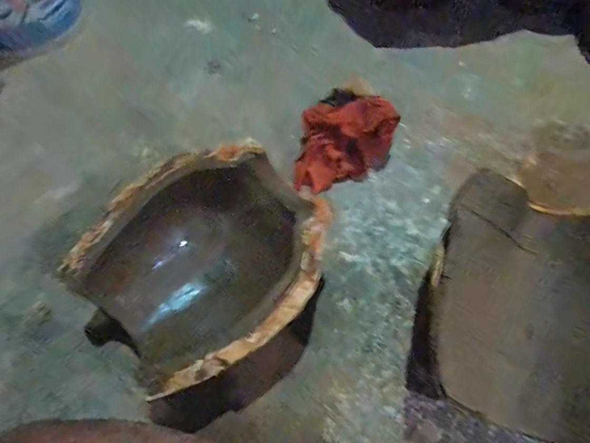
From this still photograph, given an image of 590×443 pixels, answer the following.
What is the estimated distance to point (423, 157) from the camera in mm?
700

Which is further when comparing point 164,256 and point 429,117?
point 429,117

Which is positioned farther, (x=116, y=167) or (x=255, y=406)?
(x=116, y=167)

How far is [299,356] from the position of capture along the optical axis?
548 mm

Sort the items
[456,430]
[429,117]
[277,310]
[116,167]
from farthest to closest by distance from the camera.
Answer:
[116,167], [429,117], [456,430], [277,310]

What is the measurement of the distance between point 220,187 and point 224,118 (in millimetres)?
468

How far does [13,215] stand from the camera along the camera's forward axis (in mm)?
697

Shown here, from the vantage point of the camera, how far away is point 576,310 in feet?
1.658

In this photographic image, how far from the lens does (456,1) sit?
0.827 meters

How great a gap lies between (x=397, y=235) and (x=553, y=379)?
12.32 inches

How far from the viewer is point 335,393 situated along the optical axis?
1.716ft

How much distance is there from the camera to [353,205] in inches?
25.44

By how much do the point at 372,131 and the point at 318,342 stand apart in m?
0.377

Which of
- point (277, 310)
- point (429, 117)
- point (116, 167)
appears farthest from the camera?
point (116, 167)

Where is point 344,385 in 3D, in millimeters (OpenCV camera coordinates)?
(78, 255, 528)

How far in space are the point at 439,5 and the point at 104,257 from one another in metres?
0.923

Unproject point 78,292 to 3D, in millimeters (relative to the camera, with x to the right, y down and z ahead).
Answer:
(-311, 102, 486)

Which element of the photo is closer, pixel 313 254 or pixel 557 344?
pixel 313 254

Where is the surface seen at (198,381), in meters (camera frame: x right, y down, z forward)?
(-0.119, 0.196, 0.417)

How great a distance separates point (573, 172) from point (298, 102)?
607 mm

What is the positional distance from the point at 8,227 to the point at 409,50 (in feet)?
3.185

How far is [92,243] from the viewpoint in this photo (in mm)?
485

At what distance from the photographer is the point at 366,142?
62.2 cm
